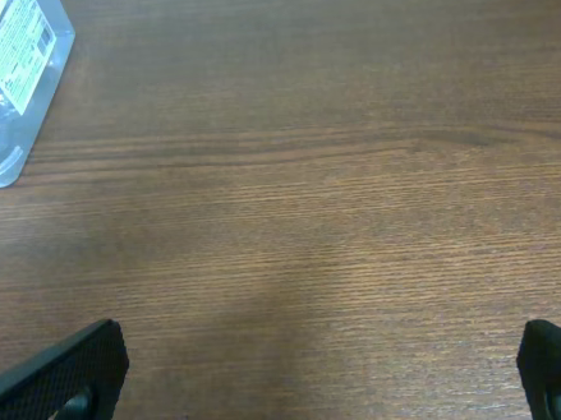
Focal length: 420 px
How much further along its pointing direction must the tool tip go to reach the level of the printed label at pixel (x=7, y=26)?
around 18.3 cm
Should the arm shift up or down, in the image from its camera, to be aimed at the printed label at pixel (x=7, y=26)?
up
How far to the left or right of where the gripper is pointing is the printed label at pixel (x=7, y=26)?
left 18.1 cm
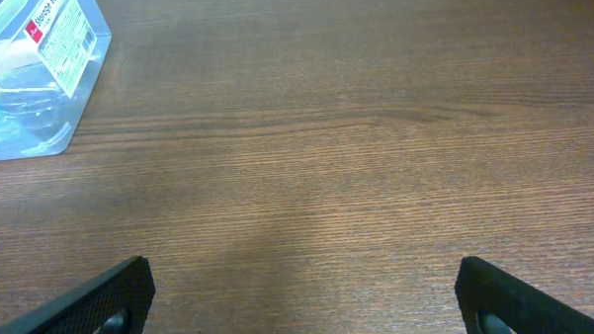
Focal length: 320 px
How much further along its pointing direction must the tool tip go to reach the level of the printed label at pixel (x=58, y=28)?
around 18.4 cm
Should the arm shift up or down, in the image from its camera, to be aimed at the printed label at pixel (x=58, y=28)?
up
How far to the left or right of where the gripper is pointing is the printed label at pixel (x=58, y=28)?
left 18.4 cm
